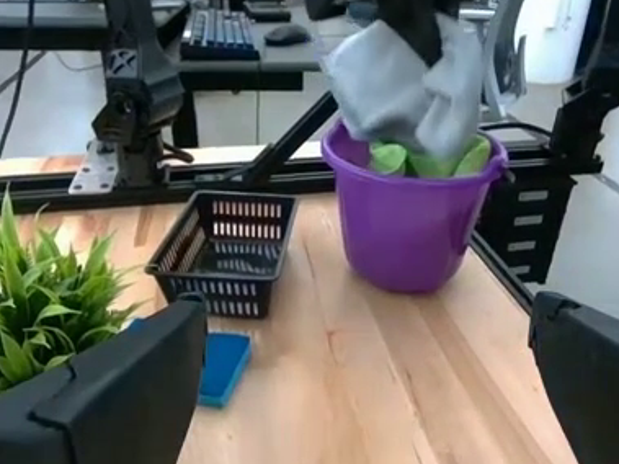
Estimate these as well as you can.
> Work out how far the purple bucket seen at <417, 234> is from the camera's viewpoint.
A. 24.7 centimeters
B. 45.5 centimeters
B. 45.5 centimeters
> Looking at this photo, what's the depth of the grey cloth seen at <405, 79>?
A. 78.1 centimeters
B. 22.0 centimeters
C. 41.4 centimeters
C. 41.4 centimeters
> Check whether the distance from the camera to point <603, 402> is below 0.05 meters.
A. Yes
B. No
B. No
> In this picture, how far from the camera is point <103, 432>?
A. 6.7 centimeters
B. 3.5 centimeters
A. 6.7 centimeters
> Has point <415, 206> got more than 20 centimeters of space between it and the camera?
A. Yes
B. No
A. Yes
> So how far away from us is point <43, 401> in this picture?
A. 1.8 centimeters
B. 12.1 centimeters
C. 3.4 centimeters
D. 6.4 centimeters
D. 6.4 centimeters
